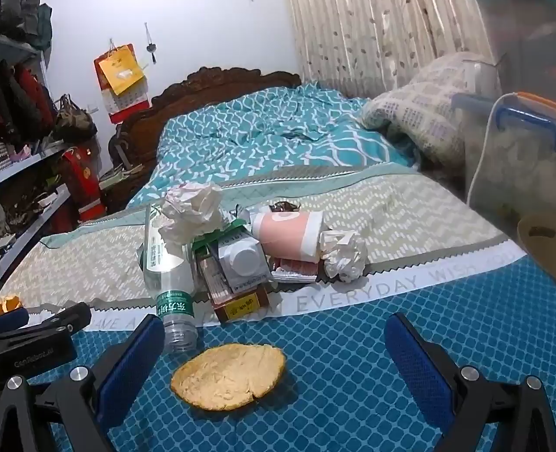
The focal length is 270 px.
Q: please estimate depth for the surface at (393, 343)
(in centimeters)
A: I'd estimate 9.7cm.
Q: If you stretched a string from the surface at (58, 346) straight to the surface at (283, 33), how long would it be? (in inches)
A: Just about 107.3in.
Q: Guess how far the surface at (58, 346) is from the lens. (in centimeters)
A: Roughly 10.8cm from the viewpoint.
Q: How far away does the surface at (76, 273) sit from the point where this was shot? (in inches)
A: The camera is 17.4in from the surface at (76, 273).
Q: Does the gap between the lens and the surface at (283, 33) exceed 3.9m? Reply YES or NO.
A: NO
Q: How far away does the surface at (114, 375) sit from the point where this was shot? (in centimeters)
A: The depth is 6.3cm.
